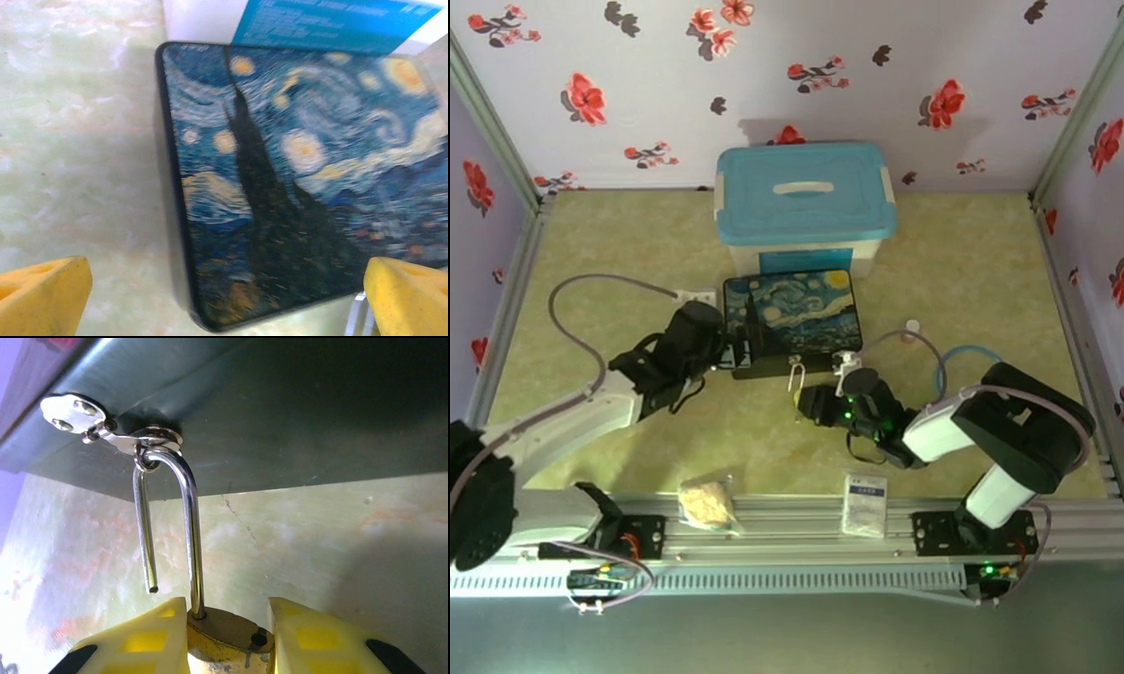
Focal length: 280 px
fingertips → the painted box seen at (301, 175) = 9.6 cm
